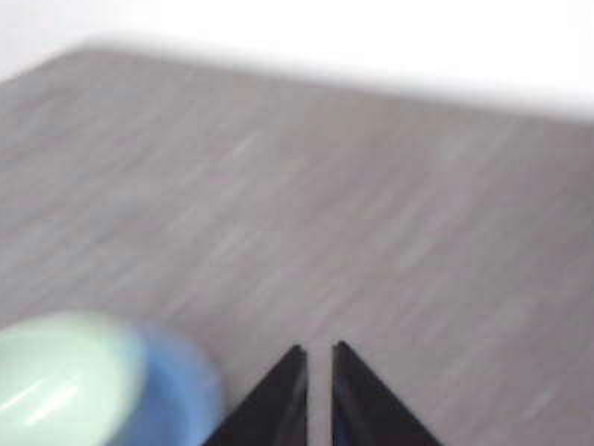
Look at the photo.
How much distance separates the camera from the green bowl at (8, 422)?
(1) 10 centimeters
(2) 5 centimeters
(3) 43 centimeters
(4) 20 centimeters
3
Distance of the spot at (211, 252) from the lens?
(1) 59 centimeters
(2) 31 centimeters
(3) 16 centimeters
1
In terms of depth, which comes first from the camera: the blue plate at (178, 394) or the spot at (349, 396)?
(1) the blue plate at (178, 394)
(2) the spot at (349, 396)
2
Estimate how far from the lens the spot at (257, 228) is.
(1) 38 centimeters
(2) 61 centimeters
2
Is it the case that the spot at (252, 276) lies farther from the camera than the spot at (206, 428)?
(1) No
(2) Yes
2
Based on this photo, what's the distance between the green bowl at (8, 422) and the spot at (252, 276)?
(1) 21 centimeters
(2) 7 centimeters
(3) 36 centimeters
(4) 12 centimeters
1
